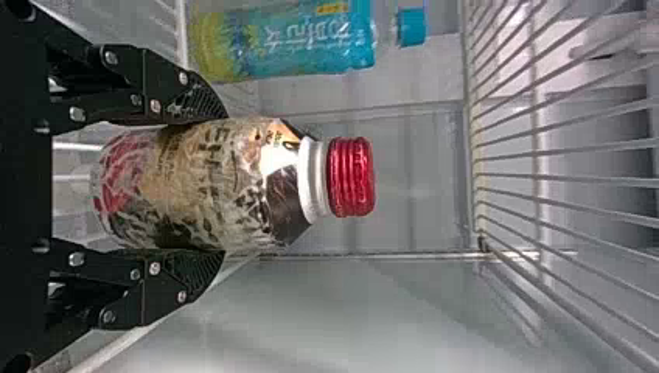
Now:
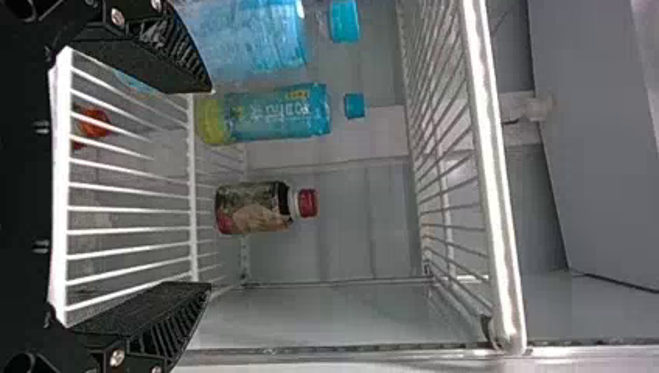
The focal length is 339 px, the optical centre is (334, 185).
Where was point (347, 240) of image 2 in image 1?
[381, 203]
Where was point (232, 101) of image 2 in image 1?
[240, 20]
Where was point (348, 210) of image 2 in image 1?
[384, 168]
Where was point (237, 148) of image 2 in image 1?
[246, 88]
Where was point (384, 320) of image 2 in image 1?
[460, 332]
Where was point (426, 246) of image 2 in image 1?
[480, 214]
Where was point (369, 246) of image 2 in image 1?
[407, 211]
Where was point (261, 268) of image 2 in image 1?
hidden
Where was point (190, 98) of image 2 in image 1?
[181, 15]
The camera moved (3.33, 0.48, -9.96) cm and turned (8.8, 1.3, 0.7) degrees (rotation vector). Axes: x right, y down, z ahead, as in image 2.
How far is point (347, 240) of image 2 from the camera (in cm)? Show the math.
Match in image 1: (381, 203)
Lens distortion: small
With the camera's turn undone = (381, 203) rotated by (-8.8, -1.3, -0.7) degrees = (375, 255)
Parallax in x = 375 - 347 = 28 px
Pixels from centre = 375 - 334 = 41 px
Depth = (focal length · move right - pixels from centre · move ahead) / parallax = (339 · 3.33 - 41 · (-9.96)) / 28 = (1128.87 - (-408.36)) / 28 = 1537.23 / 28 = 54.9 cm
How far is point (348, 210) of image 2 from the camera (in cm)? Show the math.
Match in image 1: (384, 168)
Lens distortion: small
With the camera's turn undone = (384, 168) rotated by (-8.8, -1.3, -0.7) degrees = (376, 220)
Parallax in x = 376 - 348 = 28 px
Pixels from centre = 376 - 334 = 42 px
Depth = (focal length · move right - pixels from centre · move ahead) / parallax = (339 · 3.33 - 42 · (-9.96)) / 28 = (1128.87 - (-418.32)) / 28 = 1547.19 / 28 = 55.3 cm
